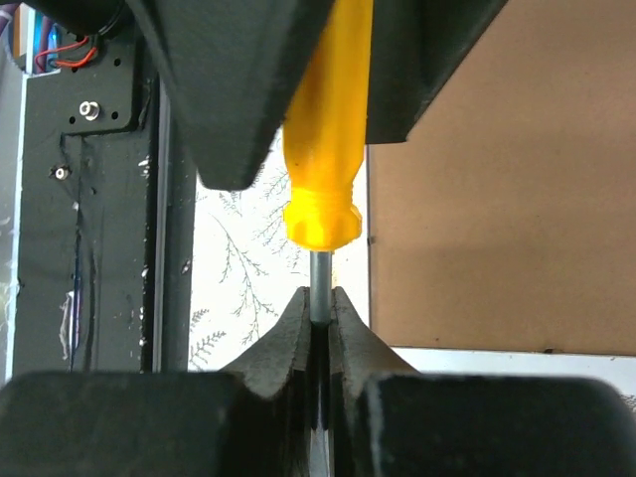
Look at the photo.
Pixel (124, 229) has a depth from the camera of twelve inches.
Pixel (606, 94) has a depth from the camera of eight inches.
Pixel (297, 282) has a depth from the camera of eleven inches.
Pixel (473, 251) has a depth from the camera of nine inches.
